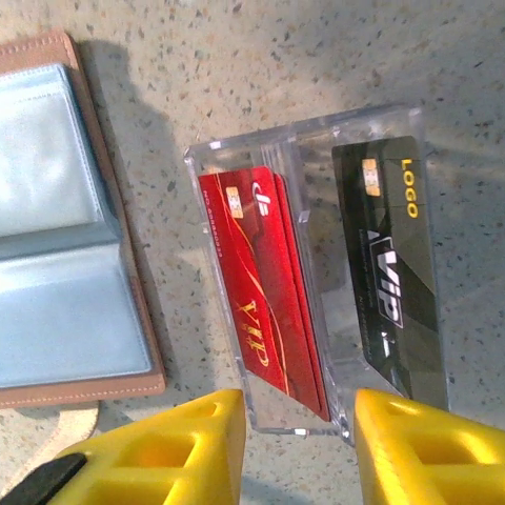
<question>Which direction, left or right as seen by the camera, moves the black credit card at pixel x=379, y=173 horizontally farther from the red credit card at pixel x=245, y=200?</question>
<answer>right</answer>
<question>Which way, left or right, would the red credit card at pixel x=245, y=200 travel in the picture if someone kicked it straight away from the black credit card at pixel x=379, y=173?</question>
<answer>left</answer>
